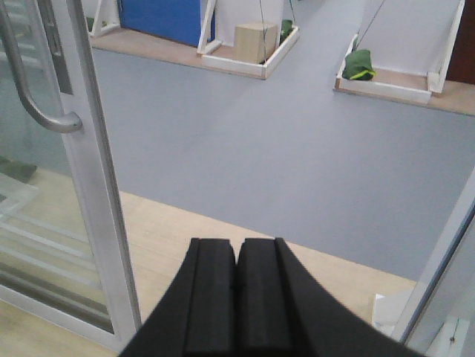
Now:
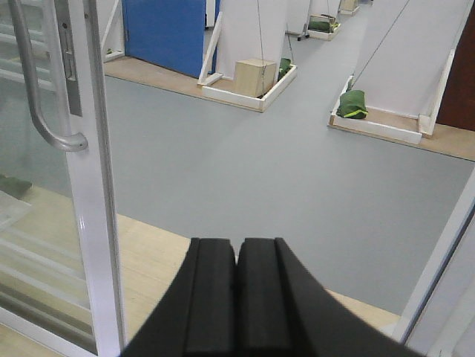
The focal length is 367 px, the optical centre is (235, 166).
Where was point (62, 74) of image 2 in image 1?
[47, 49]
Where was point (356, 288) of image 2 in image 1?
[369, 254]
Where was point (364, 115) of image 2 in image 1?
[371, 76]
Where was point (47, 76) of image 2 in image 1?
[32, 53]
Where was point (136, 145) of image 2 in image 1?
[138, 121]
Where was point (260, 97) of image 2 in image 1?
[263, 63]
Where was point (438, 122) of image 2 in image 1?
[448, 79]
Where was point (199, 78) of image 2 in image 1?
[198, 46]
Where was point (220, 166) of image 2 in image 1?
[225, 137]
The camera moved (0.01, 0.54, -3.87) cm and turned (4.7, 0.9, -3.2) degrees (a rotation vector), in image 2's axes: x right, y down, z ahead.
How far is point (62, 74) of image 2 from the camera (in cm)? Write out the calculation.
In image 1: (47, 49)
Lens distortion: small
Corrected for the turn = (47, 49) rotated by (-4.7, -0.9, 3.2) degrees = (50, 70)
Shift in x = 50 − 62 = -12 px
Pixels from centre = 50 − 235 = -185 px
Depth = (focal length × move right − pixels from centre × move ahead) ÷ shift = (367 × 0.01 − (-185) × (-3.87)) ÷ (-12) = (3.67 − 715.95) ÷ (-12) = -712.28 ÷ (-12) = 59.4 cm
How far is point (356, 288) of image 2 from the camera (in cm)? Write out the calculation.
In image 1: (369, 254)
Lens distortion: small
Corrected for the turn = (369, 254) rotated by (-4.7, -0.9, 3.2) degrees = (360, 293)
Shift in y = 293 − 288 = 5 px, too small to triangulate
Depth ≈ 142.2 cm
